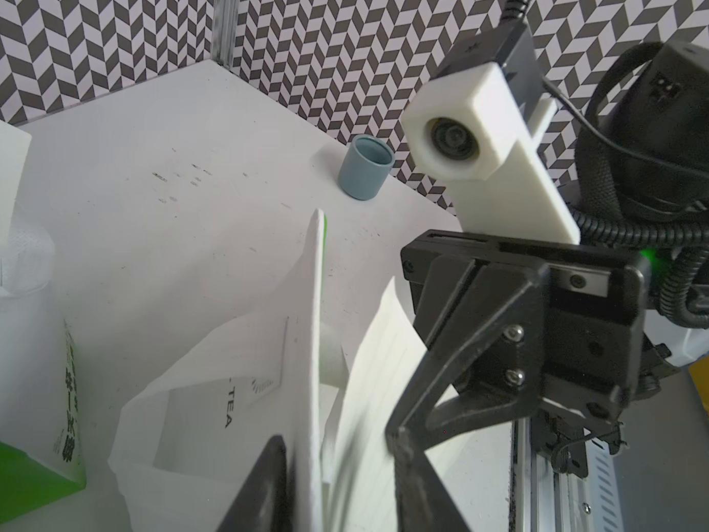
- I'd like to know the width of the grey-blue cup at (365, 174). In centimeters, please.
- 7.3 cm
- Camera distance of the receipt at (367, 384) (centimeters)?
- 11.6 cm
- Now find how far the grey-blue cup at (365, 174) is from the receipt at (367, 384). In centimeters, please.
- 44.8 cm
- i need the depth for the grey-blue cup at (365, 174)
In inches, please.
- 21.1 in
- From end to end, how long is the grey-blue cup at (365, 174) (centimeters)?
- 10.3 cm
